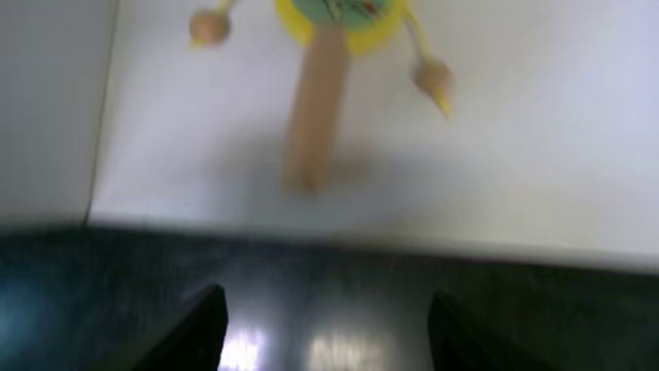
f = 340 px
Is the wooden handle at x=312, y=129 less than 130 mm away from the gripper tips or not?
Yes
